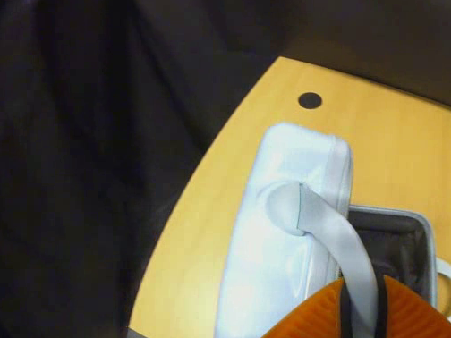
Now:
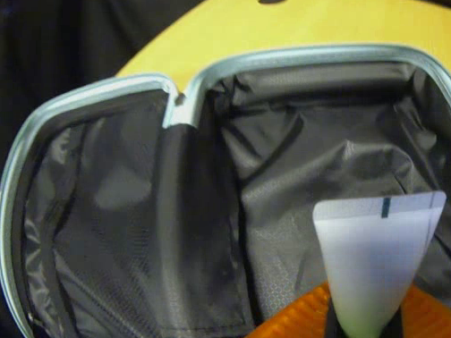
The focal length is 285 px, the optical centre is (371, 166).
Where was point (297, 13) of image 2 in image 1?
[332, 120]
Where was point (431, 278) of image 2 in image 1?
hidden
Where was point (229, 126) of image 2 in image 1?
hidden
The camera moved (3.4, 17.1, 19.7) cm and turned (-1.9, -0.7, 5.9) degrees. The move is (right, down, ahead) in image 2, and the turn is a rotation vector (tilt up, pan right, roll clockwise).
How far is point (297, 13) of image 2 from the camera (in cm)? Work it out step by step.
Same point in image 1: (332, 120)
Lens distortion: too large to triangulate
Estimated depth ≈ 40.9 cm
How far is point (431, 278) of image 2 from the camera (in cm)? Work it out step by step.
Same point in image 1: hidden, so can't triangulate
Estimated depth ≈ 20.5 cm
